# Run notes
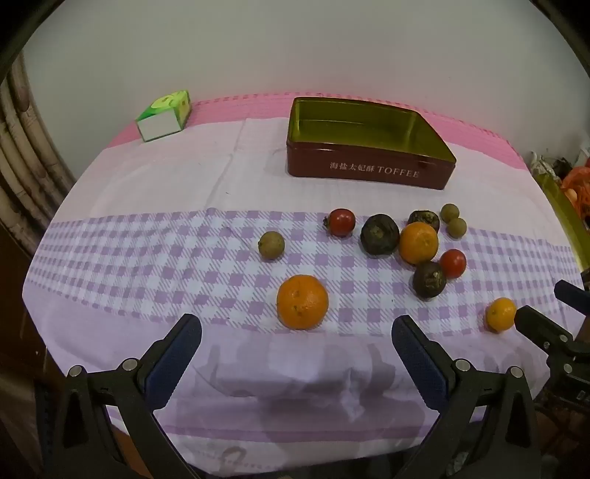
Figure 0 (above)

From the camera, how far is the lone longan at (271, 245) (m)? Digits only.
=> 0.203
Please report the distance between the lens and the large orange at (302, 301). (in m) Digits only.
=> 0.162
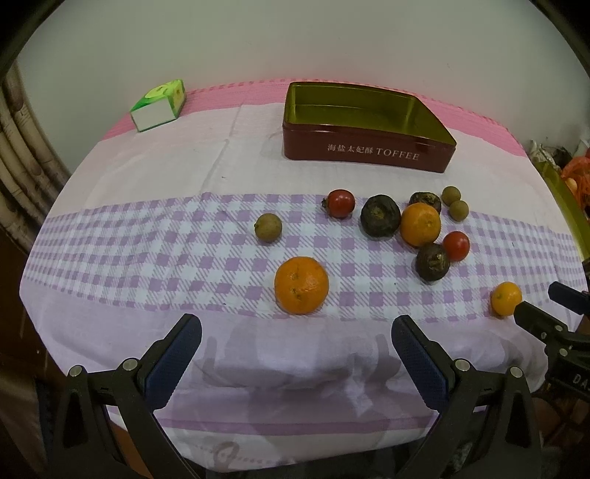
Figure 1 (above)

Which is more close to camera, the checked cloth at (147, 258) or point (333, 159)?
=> checked cloth at (147, 258)
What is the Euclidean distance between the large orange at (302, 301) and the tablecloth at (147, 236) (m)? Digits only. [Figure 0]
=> 0.205
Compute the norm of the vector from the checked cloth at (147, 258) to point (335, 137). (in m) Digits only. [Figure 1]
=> 0.246
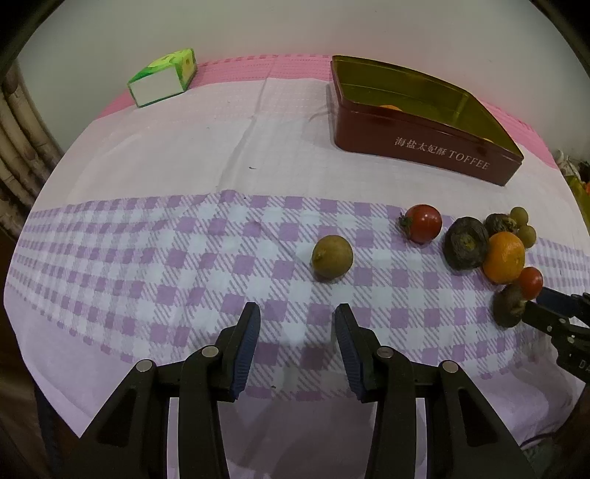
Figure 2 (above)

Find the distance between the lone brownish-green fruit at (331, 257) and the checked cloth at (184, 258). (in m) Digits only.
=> 0.099
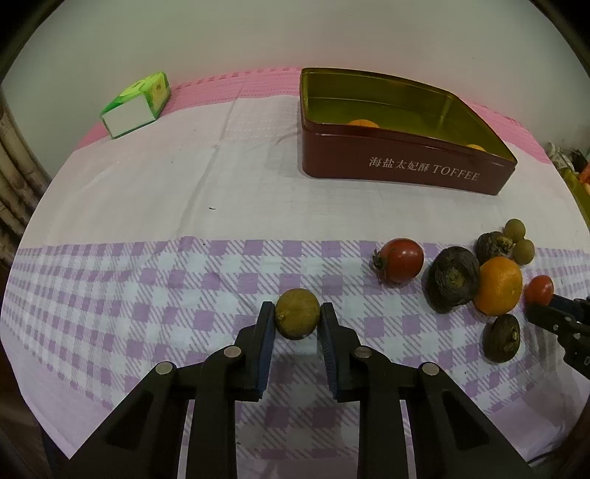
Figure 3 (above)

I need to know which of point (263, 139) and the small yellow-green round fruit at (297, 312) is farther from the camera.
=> point (263, 139)
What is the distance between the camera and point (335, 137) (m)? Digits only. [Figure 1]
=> 0.239
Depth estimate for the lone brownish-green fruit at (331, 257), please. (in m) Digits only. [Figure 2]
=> 0.124
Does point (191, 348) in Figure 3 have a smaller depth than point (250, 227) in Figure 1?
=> yes
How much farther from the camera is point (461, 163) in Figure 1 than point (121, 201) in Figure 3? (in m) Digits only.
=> 0.103
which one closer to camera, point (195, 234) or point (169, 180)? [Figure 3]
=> point (195, 234)
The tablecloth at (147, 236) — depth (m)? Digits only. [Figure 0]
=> 0.234
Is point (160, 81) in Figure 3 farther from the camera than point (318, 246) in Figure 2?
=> yes
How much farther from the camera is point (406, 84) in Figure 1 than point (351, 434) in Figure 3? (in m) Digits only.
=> 0.320
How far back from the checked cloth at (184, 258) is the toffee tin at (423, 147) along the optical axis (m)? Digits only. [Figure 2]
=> 0.030
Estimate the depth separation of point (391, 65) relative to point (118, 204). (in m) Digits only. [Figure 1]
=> 0.132
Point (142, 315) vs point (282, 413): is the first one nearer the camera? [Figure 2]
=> no
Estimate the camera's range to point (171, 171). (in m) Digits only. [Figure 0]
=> 0.303
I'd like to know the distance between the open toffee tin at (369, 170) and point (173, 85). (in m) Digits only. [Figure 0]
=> 0.566
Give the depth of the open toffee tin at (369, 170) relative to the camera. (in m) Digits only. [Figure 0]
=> 0.265
